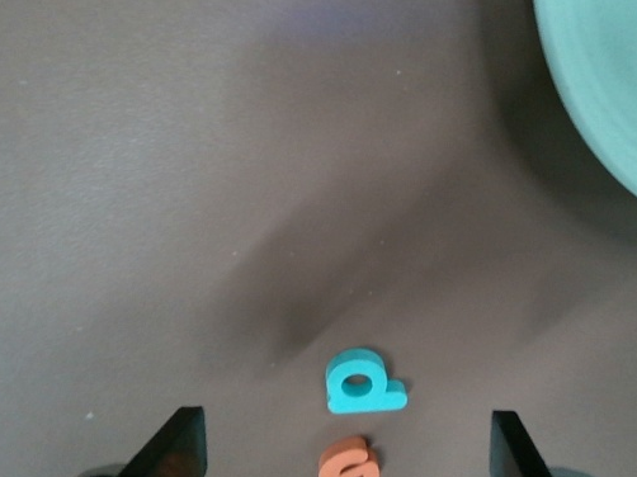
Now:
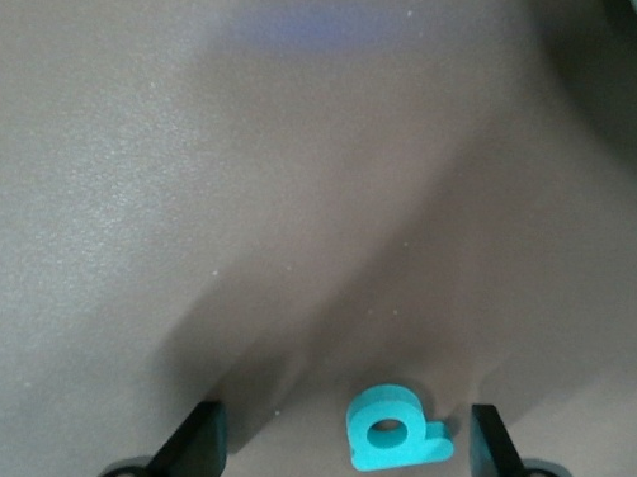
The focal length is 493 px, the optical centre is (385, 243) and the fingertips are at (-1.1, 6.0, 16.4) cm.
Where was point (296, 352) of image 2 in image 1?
[291, 319]
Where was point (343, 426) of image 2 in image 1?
[323, 378]
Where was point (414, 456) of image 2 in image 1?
[376, 404]
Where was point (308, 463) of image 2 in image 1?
[293, 405]
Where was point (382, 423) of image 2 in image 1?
[353, 377]
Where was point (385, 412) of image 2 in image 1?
[356, 369]
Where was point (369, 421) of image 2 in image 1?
[344, 375]
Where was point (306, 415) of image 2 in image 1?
[294, 367]
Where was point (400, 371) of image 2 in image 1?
[370, 338]
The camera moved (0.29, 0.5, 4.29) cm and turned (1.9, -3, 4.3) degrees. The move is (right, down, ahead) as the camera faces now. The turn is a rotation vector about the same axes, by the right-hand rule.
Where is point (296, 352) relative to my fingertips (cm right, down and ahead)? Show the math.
In image 1: (291, 319)
Lens distortion: small
With the camera's turn undone = (291, 319) rotated by (-1.9, 3, -4.3) degrees = (324, 341)
Shift in x = 324 − 296 = 28 px
Pixels from centre = 324 − 385 = -61 px
Depth = (focal length × move right − pixels from centre × move ahead) ÷ shift = (493 × 0.29 − (-61) × 4.29) ÷ 28 = (142.97 − (-261.69)) ÷ 28 = 404.66 ÷ 28 = 14.5 cm
Right of the camera = (x − centre x) × depth ÷ focal length = (296 − 385) × 14.5 ÷ 493 = -2.6 cm
Down from the camera = (y − centre y) × depth ÷ focal length = (352 − 243) × 14.5 ÷ 493 = 3.2 cm
Offset = (right, down, depth) − fingertips = (-2.6, 3.2, 14.5) − (-1.1, 6.0, 16.4) = (-1.5, -2.8, -1.9) cm
Between the fingers? no
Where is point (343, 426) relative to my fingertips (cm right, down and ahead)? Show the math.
In image 1: (323, 378)
Lens distortion: small
With the camera's turn undone = (323, 378) rotated by (-1.9, 3, -4.3) degrees = (360, 398)
Shift in y = 398 − 426 = -28 px
Pixels from centre = 398 − 243 = 155 px
Depth = (focal length × move down − pixels from centre × move ahead) ÷ shift = (493 × 0.5 − 155 × 4.29) ÷ (-28) = (246.5 − 664.95) ÷ (-28) = -418.45 ÷ (-28) = 14.9 cm
Right of the camera = (x − centre x) × depth ÷ focal length = (343 − 385) × 14.9 ÷ 493 = -1.3 cm
Down from the camera = (y − centre y) × depth ÷ focal length = (426 − 243) × 14.9 ÷ 493 = 5.5 cm
Offset = (right, down, depth) − fingertips = (-1.3, 5.5, 14.9) − (-1.1, 6.0, 16.4) = (-0.2, -0.5, -1.5) cm
Between the fingers? yes
